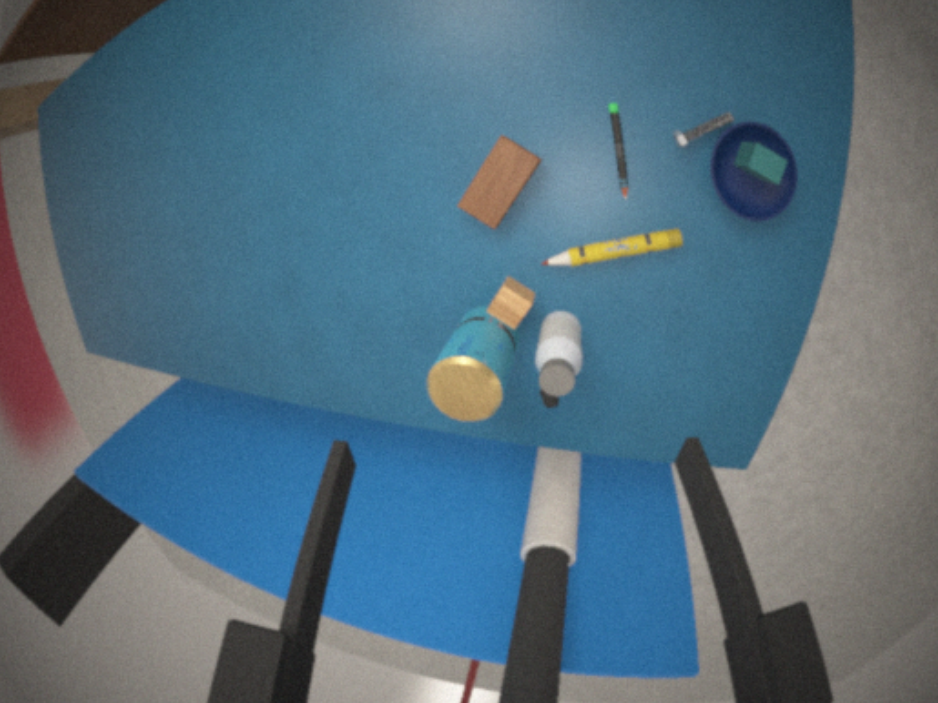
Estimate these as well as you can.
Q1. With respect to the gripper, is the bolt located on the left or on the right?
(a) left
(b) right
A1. (b) right

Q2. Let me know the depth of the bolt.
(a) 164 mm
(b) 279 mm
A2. (b) 279 mm

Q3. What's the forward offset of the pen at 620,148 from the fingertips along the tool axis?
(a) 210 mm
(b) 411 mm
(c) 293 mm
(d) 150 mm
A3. (c) 293 mm

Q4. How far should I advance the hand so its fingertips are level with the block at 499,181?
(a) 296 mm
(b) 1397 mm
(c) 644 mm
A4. (a) 296 mm

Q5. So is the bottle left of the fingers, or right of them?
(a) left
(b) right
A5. (b) right

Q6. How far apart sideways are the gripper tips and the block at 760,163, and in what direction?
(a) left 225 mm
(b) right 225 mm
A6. (b) right 225 mm

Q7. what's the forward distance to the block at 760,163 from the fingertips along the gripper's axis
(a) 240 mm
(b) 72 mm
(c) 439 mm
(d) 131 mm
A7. (a) 240 mm

